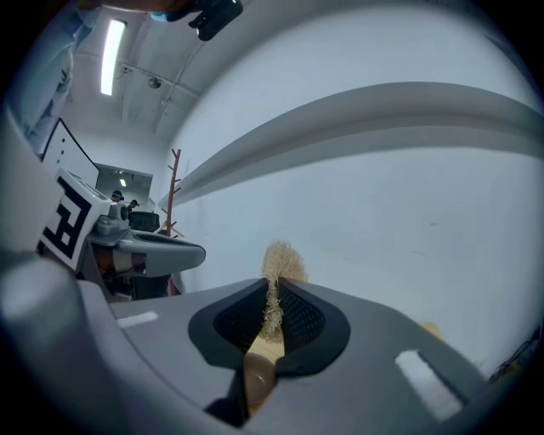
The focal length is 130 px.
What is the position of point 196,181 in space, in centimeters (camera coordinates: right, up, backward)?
(-71.1, 31.5, -107.1)

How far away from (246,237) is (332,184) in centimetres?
48.3

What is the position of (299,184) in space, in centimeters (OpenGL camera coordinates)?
(10.8, 12.5, -51.2)

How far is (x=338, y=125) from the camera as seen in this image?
41.2 centimetres

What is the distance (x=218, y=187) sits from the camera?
873mm

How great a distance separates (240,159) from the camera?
2.406ft

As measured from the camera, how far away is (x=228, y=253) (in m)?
0.758

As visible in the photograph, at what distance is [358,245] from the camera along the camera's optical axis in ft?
1.215

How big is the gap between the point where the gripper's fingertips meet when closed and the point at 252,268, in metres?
0.578

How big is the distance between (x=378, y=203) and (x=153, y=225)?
1.460m

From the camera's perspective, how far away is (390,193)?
0.319 m

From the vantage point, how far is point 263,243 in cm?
60.3

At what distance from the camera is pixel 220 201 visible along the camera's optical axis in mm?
845

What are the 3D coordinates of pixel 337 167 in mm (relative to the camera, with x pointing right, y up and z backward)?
(233, 174, -426)

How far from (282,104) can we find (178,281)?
7.150 ft

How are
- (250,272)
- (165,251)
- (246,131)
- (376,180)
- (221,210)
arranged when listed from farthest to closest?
1. (221,210)
2. (250,272)
3. (246,131)
4. (376,180)
5. (165,251)

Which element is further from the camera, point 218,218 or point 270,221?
point 218,218

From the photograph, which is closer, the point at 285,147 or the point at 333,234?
the point at 333,234

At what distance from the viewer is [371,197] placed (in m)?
0.354

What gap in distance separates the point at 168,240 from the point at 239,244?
56.2 centimetres

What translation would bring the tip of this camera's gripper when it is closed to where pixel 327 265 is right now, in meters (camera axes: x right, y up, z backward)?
(0.202, -0.128, -0.318)

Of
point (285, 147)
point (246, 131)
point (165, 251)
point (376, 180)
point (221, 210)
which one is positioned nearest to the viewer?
point (165, 251)

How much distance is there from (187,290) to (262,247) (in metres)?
1.328

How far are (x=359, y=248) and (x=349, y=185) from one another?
0.214 meters

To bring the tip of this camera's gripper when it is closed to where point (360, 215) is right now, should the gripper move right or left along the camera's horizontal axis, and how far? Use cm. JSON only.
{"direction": "right", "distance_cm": 29.3}

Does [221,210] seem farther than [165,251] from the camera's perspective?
Yes

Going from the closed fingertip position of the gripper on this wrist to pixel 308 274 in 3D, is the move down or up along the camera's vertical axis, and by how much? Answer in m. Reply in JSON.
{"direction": "down", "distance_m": 0.177}
